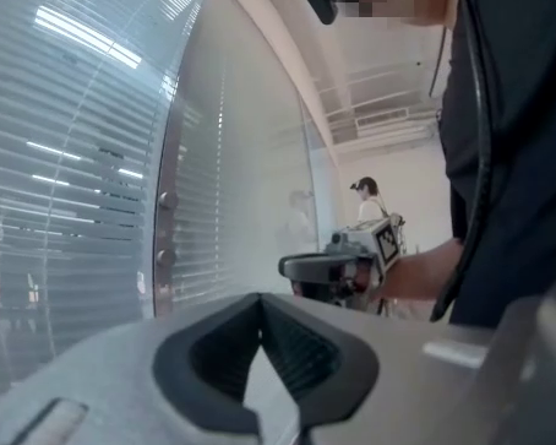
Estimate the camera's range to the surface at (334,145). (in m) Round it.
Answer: 3.15 meters
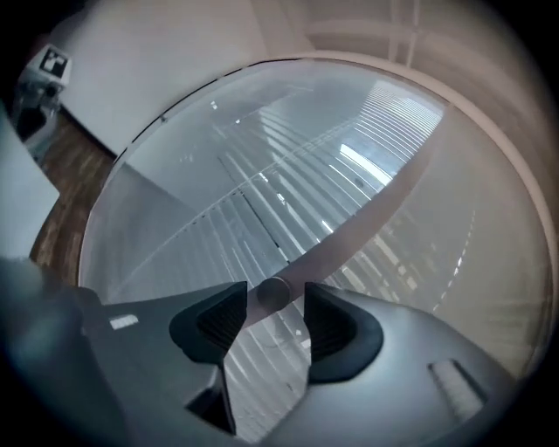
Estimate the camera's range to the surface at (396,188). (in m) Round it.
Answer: 0.14 meters
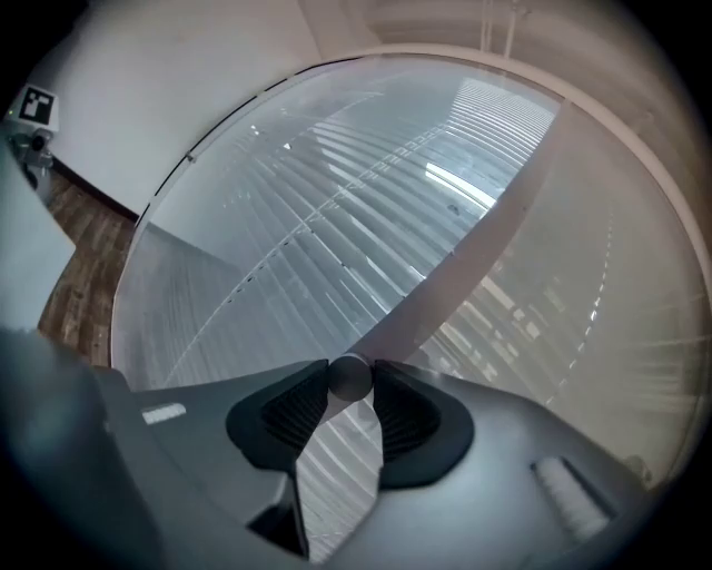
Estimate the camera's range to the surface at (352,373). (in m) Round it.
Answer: 0.10 meters
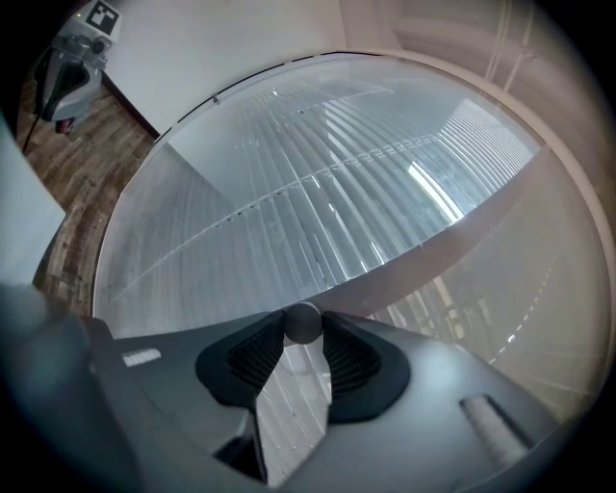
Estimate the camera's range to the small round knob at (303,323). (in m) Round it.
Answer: 0.10 meters
